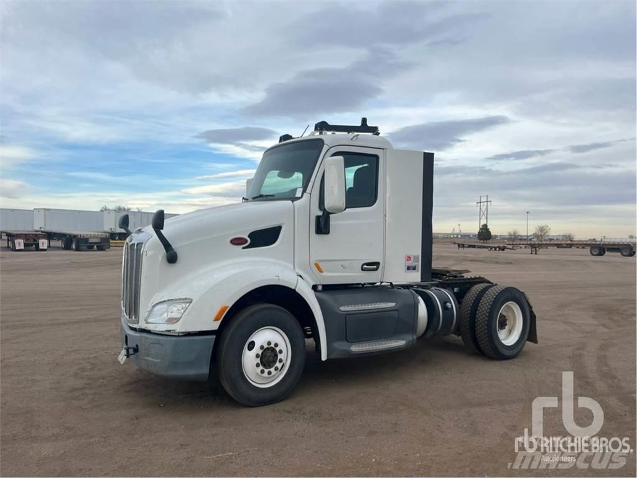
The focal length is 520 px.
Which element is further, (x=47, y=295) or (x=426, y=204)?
(x=47, y=295)

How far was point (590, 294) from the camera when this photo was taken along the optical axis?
16344 millimetres

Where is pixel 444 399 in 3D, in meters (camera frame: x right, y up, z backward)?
(1.48, -1.88, -6.05)

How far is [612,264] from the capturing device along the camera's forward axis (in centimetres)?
3406

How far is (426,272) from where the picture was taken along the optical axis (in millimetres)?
7520

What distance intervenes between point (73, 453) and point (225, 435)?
133cm

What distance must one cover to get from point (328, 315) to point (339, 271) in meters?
0.66

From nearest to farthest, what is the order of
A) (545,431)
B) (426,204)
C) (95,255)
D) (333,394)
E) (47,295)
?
(545,431), (333,394), (426,204), (47,295), (95,255)

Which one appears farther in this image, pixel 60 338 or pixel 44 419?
pixel 60 338

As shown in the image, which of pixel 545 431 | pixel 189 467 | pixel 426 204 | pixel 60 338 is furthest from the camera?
pixel 60 338

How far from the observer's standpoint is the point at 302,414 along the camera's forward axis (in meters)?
5.54

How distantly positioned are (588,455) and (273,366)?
10.5 feet

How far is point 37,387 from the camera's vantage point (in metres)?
6.38

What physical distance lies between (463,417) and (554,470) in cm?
119

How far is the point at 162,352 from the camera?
5316 mm

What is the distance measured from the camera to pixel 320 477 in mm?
4117

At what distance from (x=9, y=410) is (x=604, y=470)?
5886mm

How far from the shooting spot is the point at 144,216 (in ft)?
168

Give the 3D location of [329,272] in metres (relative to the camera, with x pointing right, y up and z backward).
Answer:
(0.14, -0.43, -6.55)

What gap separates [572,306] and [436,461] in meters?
10.9

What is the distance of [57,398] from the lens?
598 cm

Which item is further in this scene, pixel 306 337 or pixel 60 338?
pixel 60 338

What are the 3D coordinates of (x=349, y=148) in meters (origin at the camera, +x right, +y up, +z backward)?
(0.42, 1.20, -6.82)
